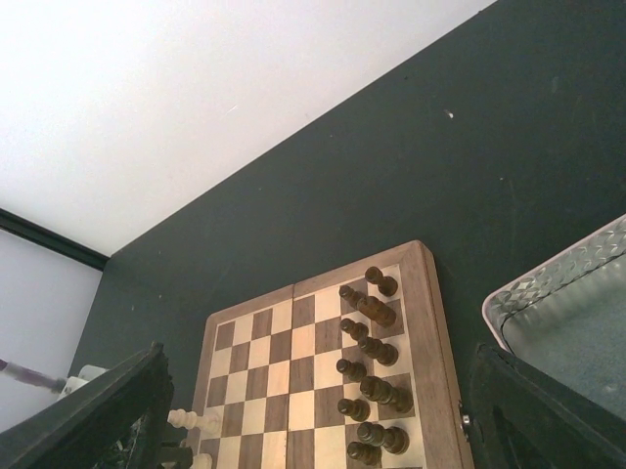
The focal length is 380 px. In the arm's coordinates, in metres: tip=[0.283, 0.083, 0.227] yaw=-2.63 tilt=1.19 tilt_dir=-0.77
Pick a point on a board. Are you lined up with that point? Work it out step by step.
Board: pixel (272, 385)
Going straight down, the gripper lands at: (529, 458)
Offset right in the image ~ -0.200 m
Offset up in the image ~ 0.072 m
Image right, in the arm's axes = (cos(yaw), sin(yaw)) = (cos(-2.63), sin(-2.63)) = (-0.872, -0.490)
Image up, in the arm's axes = (-sin(yaw), cos(yaw)) = (0.490, -0.872)
Move = offset right * image right + offset up * image up = -0.200 * (-0.872, -0.490) + 0.072 * (0.490, -0.872) = (0.210, 0.035) m
New position = tip + move = (0.283, 0.083) + (0.210, 0.035) = (0.493, 0.118) m
Distance to move = sqrt(0.210**2 + 0.035**2) = 0.213 m
Lined up (within 0.02 m)? 0.213 >= 0.02, so no
